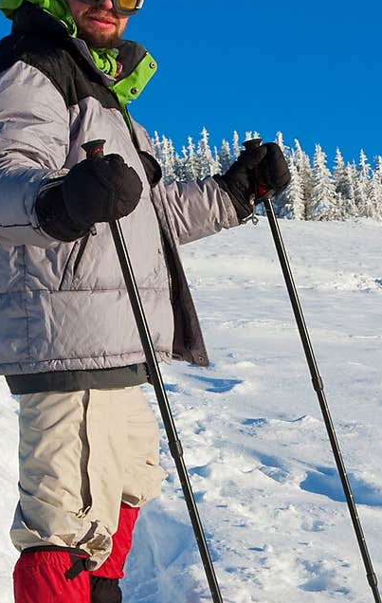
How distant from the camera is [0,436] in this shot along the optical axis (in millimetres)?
6252

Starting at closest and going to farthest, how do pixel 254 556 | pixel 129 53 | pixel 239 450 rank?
1. pixel 129 53
2. pixel 254 556
3. pixel 239 450

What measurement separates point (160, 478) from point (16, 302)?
0.98 m

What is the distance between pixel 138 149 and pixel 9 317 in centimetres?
95

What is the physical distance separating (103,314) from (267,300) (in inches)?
482

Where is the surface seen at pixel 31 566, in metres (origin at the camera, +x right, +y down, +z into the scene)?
(-0.49, 0.81, 2.60)

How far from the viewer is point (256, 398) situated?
7.52m

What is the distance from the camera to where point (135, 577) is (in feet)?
14.0

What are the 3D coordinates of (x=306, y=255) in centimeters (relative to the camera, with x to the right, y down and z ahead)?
(295, -115, 2230)

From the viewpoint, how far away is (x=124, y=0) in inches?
119

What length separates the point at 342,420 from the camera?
6.37 metres

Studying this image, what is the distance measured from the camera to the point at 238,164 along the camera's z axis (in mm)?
3665

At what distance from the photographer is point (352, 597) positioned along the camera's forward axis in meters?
3.39

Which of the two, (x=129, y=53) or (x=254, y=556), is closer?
(x=129, y=53)

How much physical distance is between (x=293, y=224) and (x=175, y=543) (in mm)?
31153

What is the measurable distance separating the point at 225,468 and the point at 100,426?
282 cm

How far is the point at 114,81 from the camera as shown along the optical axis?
317 cm

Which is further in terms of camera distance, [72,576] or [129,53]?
[129,53]

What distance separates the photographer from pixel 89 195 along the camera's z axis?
7.13 ft

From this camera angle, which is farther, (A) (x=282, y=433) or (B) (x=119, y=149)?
(A) (x=282, y=433)

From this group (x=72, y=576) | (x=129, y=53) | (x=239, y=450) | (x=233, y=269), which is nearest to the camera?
(x=72, y=576)

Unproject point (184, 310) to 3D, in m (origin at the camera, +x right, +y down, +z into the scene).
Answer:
(-0.02, 0.04, 3.29)

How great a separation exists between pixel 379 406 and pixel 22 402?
180 inches
